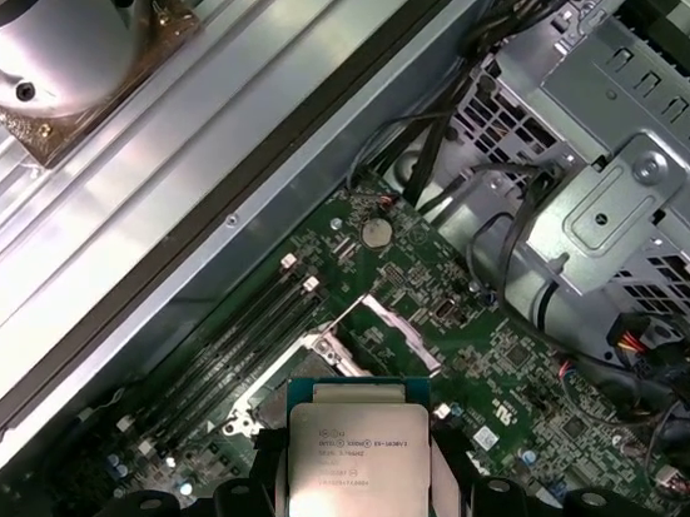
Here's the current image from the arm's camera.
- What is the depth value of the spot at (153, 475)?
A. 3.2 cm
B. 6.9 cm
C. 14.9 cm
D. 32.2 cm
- D. 32.2 cm
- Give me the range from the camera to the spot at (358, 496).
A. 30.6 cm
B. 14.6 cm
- B. 14.6 cm
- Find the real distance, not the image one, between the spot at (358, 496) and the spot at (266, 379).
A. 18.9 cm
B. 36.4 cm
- A. 18.9 cm
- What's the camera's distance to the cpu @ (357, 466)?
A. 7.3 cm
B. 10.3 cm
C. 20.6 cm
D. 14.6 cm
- D. 14.6 cm
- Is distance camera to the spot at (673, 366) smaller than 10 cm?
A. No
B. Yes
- A. No
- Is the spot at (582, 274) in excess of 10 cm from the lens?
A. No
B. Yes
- B. Yes
